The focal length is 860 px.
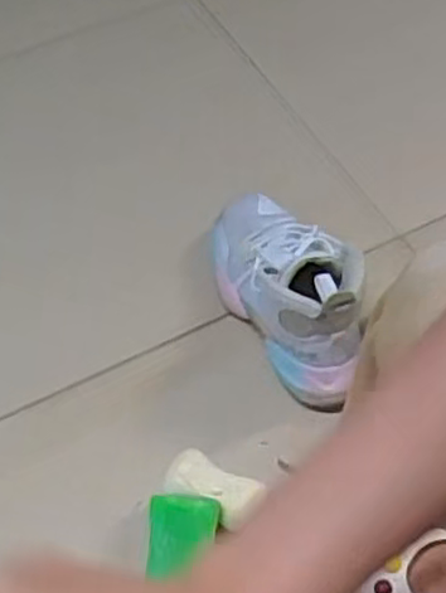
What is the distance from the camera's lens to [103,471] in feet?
3.08

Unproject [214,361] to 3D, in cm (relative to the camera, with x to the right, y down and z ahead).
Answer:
(-0.9, 7.5, 98.3)

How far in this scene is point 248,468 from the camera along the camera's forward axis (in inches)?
34.55

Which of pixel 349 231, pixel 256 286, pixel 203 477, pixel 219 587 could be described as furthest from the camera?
pixel 349 231

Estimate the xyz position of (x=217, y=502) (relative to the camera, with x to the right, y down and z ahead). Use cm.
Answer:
(-0.4, 18.1, 75.7)

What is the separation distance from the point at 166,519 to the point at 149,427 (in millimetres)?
205

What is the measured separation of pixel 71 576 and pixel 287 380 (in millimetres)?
633

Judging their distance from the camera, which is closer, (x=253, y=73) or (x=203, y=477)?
(x=203, y=477)

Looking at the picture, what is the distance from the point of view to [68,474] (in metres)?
0.93

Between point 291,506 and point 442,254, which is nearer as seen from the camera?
point 291,506

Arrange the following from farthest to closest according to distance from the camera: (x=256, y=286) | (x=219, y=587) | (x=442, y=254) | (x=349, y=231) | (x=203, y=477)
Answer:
(x=349, y=231), (x=256, y=286), (x=203, y=477), (x=442, y=254), (x=219, y=587)

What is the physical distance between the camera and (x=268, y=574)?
0.29m

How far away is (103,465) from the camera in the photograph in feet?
3.08

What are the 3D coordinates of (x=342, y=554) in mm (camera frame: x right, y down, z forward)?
(41, 89, 296)

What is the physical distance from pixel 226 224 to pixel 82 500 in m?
0.35

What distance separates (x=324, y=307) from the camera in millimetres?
809

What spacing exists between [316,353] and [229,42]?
68.2cm

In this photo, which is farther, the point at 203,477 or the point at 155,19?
the point at 155,19

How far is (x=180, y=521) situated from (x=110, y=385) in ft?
0.82

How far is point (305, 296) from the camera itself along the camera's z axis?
821mm

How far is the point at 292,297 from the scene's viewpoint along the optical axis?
82.4 centimetres

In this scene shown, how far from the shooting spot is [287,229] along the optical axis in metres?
0.95

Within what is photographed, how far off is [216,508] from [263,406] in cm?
23.2
